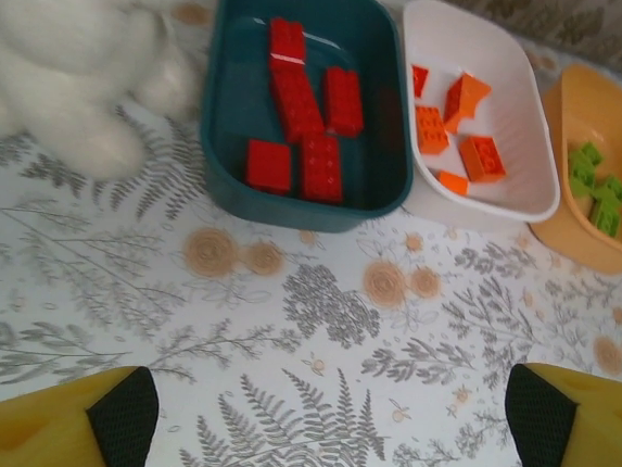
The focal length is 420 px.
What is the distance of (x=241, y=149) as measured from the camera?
0.358 metres

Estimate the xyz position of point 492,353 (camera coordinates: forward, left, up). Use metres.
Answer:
(0.372, -0.162, -0.107)

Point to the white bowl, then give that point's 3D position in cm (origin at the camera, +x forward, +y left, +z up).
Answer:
(466, 45), at (47.7, -17.9, 21.7)

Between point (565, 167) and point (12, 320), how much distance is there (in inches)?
18.49

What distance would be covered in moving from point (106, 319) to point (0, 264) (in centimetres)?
7.3

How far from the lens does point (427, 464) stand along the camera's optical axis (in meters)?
0.314

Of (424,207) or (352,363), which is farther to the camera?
(424,207)

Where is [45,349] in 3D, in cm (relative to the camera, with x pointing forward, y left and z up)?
(26.0, 16.2, -7.0)

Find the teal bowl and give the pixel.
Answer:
(219,111)

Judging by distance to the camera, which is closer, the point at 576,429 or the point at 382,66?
the point at 576,429

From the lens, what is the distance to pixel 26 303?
266 mm

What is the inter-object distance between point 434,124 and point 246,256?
0.237 meters

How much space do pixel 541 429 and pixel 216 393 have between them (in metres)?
0.241

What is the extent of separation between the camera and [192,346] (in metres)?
0.290

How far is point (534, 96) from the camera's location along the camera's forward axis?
17.14 inches

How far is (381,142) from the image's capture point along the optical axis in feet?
1.232

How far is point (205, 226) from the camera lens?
325 millimetres

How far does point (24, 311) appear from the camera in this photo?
10.41 inches

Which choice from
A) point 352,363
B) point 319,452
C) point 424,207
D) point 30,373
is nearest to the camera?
point 30,373
